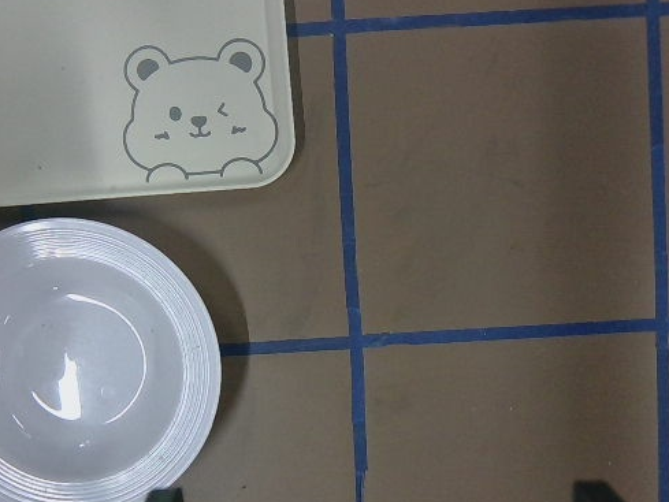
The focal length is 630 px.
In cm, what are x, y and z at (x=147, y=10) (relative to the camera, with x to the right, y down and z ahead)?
(-13.9, -17.8, 47.1)

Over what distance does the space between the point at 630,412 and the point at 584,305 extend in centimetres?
9.3

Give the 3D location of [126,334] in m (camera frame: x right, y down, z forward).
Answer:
(-0.159, 0.064, 0.480)

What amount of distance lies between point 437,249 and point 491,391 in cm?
11.9

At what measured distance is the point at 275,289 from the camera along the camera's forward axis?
0.486m

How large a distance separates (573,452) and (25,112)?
49.5cm

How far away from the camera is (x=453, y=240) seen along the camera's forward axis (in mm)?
485

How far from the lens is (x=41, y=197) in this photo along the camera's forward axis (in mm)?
478

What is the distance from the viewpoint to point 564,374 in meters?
0.491

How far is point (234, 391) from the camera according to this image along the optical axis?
1.605 feet

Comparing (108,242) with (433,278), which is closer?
(108,242)

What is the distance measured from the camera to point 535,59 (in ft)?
1.574

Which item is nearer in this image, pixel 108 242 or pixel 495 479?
pixel 108 242

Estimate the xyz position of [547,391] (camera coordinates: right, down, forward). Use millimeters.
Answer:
(167, 110, 492)

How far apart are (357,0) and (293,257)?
198mm

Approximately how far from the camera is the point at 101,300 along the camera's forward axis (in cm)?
47.7

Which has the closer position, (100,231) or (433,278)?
(100,231)

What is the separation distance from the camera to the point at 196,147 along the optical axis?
477 mm

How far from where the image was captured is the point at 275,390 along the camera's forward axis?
1.605ft

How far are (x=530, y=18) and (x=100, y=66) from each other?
0.323 m

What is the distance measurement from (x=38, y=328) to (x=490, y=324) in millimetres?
345
